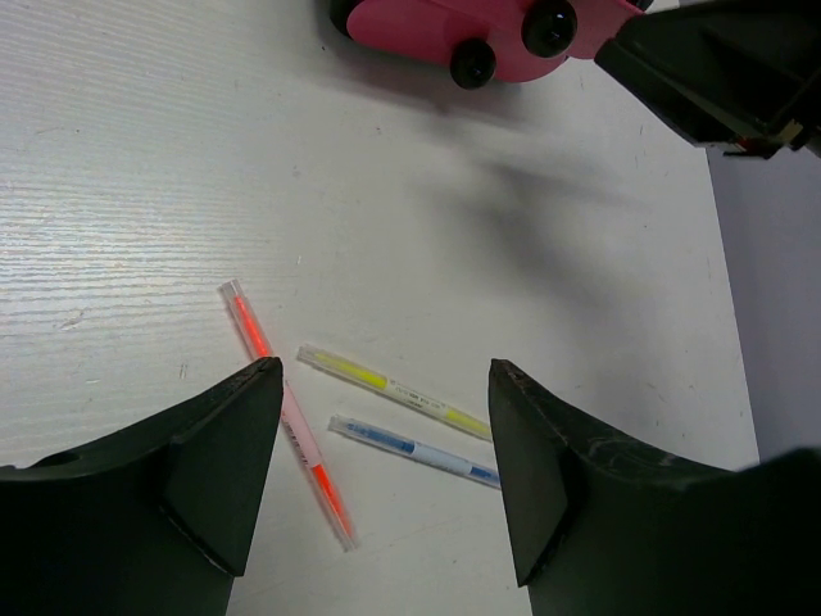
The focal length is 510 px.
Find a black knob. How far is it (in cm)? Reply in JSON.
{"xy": [548, 28], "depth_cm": 27.6}
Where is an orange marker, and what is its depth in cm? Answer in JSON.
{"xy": [295, 424], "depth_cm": 25.5}
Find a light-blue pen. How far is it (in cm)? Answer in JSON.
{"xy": [352, 429], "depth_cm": 27.7}
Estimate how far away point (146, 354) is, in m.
0.22
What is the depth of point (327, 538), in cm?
26.1
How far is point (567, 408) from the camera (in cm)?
10.0
